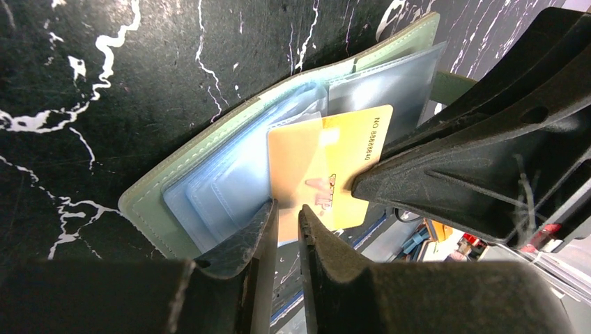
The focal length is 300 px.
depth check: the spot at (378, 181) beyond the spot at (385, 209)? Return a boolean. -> false
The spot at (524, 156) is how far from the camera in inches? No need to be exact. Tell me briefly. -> Close to 5 inches.
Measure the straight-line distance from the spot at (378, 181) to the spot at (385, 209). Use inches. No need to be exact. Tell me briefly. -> Around 11 inches, point to point.
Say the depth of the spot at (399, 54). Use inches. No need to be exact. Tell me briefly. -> Around 6 inches.
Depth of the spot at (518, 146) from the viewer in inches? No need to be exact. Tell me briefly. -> Roughly 5 inches from the viewpoint.
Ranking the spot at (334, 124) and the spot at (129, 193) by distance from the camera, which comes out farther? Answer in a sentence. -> The spot at (334, 124) lies farther out.
